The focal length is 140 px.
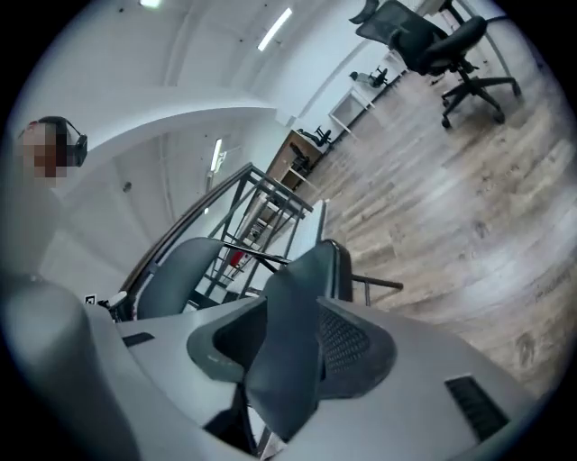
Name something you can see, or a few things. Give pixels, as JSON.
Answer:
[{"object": "seat", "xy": [288, 342]}, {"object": "backrest", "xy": [180, 271]}]

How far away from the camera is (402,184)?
698 millimetres

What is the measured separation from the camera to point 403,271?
1.512 ft

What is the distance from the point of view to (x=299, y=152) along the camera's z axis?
4.232m

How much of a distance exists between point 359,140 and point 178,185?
200.14 inches

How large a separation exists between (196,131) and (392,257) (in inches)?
186.82

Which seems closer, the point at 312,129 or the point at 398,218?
the point at 398,218

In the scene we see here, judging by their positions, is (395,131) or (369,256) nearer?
(369,256)

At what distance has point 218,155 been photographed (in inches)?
151.83

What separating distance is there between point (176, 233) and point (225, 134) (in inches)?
193.20

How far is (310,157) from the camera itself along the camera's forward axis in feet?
14.760

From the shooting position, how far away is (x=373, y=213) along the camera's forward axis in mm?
819

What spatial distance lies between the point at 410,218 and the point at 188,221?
1287 millimetres

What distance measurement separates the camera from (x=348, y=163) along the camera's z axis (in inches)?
69.88

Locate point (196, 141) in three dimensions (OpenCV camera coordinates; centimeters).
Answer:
(-273.9, -261.2, 302.3)

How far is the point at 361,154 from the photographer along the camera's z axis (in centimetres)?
153.0

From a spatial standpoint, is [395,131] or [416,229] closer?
[416,229]

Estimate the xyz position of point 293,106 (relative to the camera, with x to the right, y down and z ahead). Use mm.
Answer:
(70, -3962, 3388)
